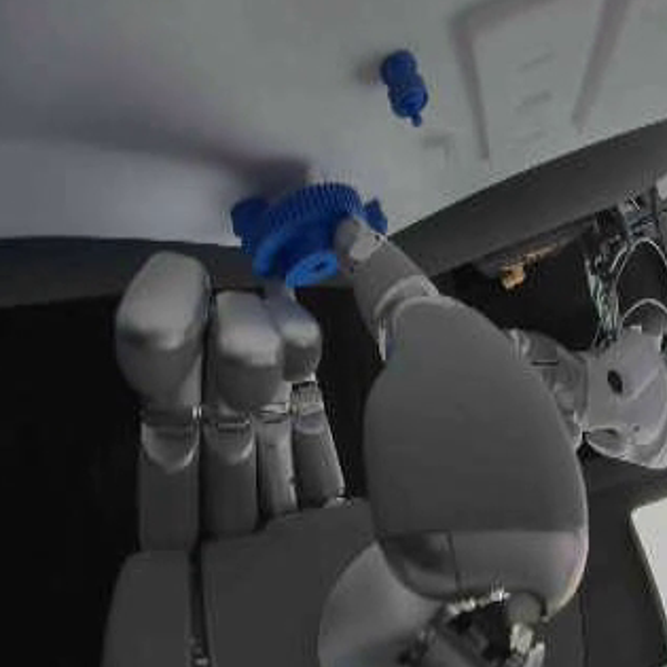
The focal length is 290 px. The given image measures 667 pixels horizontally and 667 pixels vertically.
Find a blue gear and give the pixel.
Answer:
(295, 227)

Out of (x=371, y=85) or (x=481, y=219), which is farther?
(x=481, y=219)

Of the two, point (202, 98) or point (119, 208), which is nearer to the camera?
point (202, 98)

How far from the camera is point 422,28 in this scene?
7.0 cm

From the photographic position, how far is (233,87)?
0.08 metres

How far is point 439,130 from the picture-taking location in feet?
0.41

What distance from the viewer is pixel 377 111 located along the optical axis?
10.6 cm

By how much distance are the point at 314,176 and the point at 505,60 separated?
9.9 centimetres

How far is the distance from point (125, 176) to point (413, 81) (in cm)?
11.0

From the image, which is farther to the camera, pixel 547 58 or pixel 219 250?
pixel 219 250

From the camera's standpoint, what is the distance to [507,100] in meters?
0.10

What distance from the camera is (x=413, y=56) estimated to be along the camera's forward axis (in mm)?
81

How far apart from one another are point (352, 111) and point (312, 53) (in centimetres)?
3.3

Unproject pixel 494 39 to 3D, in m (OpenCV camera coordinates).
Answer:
(0.053, -0.079, 0.067)

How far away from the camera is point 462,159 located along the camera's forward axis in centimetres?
15.7

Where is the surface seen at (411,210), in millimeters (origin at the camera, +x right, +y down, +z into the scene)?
(64, -82, 223)

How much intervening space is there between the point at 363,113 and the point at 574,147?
181 mm

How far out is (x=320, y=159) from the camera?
0.13 metres
